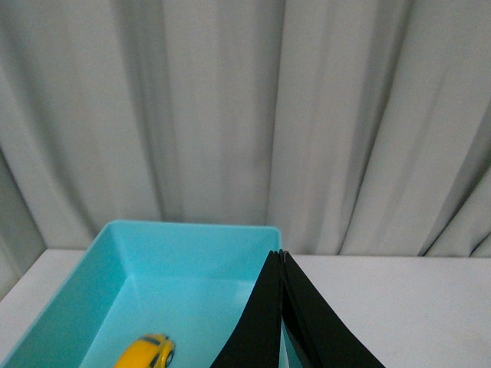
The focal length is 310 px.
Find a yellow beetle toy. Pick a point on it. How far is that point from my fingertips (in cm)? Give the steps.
Where the fingertips would meet: pixel (272, 252), depth ≈ 10.2 cm
Yellow beetle toy: pixel (146, 352), depth ≈ 33.3 cm
Forward = object depth - fingertip depth = 33.3 - 10.2 = 23.1 cm
Right of the fingertips ≈ -11.8 cm
Down from the fingertips ≈ 15.8 cm
Straight-line distance = √(forward² + right² + down²) = √(23.1² + (-11.8)² + 15.8²) = 30.4 cm
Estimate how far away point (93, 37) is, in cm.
32.8
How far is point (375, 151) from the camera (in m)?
0.392
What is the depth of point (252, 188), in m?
0.432
